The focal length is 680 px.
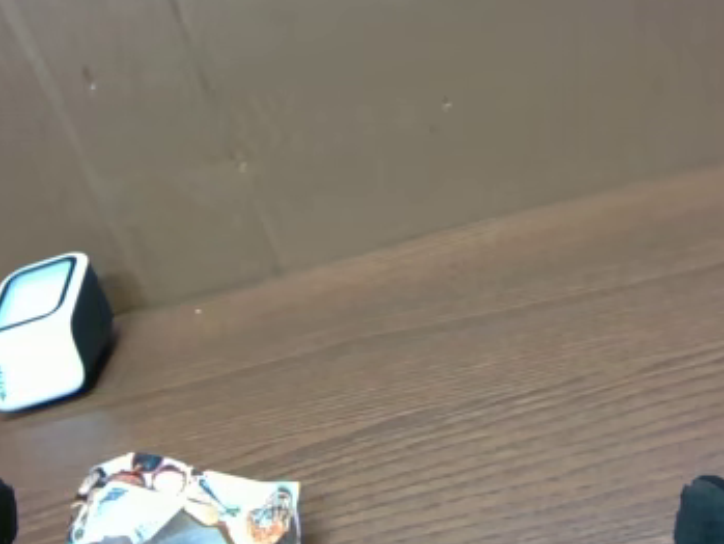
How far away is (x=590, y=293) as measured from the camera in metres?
0.47

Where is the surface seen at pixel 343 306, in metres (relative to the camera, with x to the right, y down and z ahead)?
(-0.016, 0.028, 0.566)

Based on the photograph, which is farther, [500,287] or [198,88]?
[198,88]

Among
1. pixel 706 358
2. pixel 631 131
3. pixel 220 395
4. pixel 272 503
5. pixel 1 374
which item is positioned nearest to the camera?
pixel 272 503

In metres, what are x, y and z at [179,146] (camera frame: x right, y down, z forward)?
(-0.168, -0.115, 0.615)

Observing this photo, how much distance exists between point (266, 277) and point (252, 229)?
0.171ft

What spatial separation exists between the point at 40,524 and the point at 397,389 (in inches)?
9.54

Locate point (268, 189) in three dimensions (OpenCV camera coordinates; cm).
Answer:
(-8.7, -7.7, 62.8)

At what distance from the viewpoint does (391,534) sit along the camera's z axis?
0.34 m

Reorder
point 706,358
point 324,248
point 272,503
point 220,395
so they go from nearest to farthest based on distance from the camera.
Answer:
point 272,503
point 706,358
point 220,395
point 324,248

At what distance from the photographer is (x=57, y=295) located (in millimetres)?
574

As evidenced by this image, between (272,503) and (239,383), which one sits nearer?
(272,503)

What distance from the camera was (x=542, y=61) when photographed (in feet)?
1.85

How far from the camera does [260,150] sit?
61.2 centimetres

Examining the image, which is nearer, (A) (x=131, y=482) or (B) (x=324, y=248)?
(A) (x=131, y=482)

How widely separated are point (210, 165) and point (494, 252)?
0.887ft

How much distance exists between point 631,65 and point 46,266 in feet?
1.79

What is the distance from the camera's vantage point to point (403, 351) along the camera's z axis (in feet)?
1.56

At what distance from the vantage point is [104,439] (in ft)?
1.62

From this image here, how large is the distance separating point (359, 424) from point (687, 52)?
40.9 centimetres

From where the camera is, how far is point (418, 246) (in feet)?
2.06

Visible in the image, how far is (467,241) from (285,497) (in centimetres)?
32.0

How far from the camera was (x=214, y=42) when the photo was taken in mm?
573
